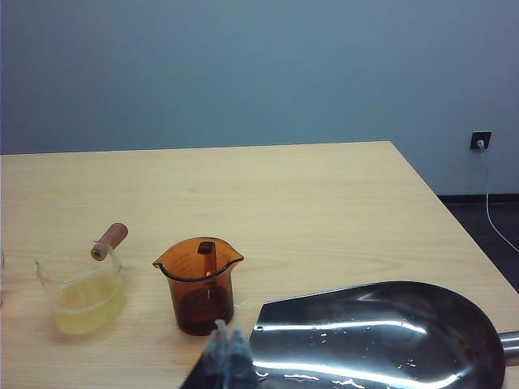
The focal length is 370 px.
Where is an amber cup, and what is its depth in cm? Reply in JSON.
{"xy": [200, 284], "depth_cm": 27.8}
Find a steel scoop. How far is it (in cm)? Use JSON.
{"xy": [381, 335], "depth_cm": 28.3}
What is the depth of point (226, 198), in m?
0.526
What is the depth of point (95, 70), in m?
1.627
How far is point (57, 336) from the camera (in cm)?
31.2
